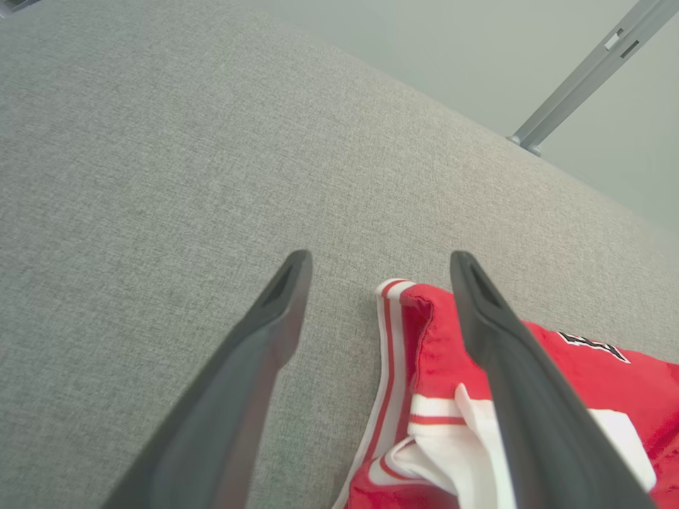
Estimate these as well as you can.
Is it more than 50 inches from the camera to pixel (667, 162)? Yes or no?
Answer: no
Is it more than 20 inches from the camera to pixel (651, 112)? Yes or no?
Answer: yes
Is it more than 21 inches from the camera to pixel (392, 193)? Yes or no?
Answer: no
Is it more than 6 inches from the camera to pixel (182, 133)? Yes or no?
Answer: yes
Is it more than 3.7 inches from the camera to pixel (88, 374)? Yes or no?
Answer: yes
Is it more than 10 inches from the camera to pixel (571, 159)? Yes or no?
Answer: yes
